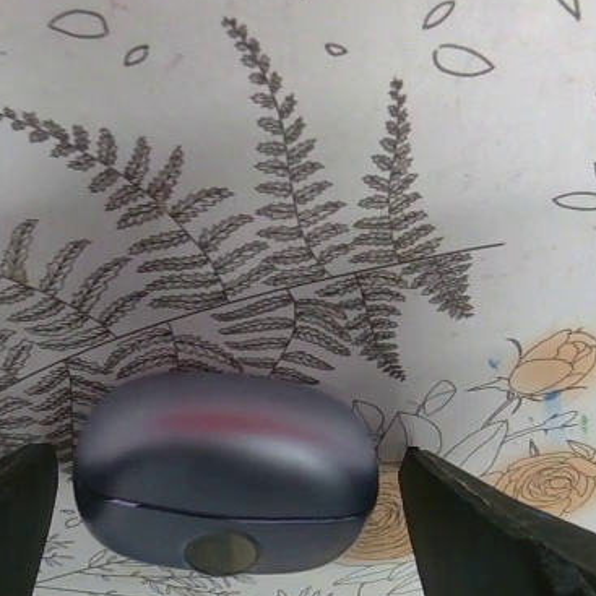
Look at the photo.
how far away is the charging case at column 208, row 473 from the camera in this shot
Tell me briefly.
About 4.7 inches.
